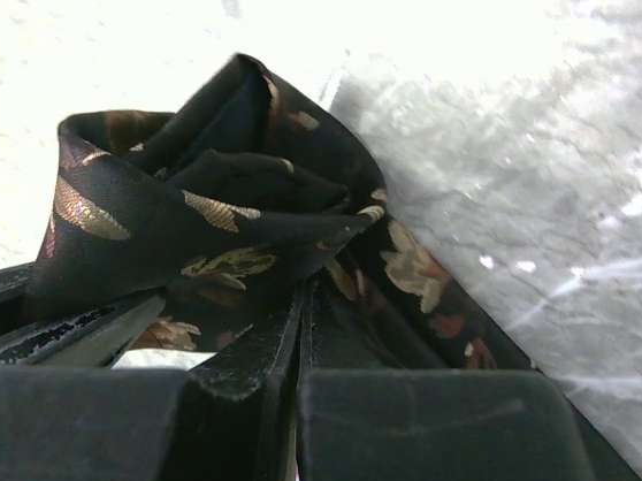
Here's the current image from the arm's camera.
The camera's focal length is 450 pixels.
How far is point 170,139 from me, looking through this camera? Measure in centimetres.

10.1 centimetres.

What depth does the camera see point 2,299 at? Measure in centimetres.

Somewhere near 9.0 centimetres.

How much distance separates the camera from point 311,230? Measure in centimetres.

The depth is 10.6 centimetres.

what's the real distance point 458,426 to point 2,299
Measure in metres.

I'd say 0.094 metres.

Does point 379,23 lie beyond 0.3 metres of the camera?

No.

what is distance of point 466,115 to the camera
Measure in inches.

Roughly 5.0 inches.

